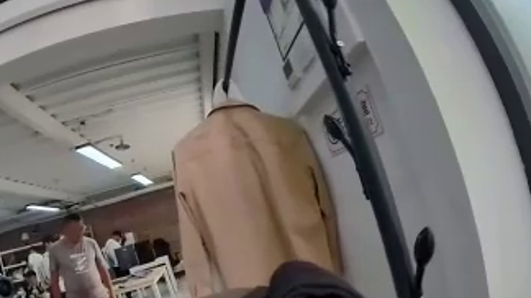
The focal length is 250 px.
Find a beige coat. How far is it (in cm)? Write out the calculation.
Location: (248, 192)
Edges: (176, 197), (323, 173)
Span in the image = √((323 - 176)² + (197 - 173)²) = 149 px
True span ≈ 51.1 cm
Distance = focal length · true span / span in the image = 250 · 51.1 / 149 = 85.7 cm
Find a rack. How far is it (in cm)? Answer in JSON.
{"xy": [335, 77], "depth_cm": 27.4}
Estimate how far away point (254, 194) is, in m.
0.857
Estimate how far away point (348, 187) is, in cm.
75.6
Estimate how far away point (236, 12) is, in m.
0.570
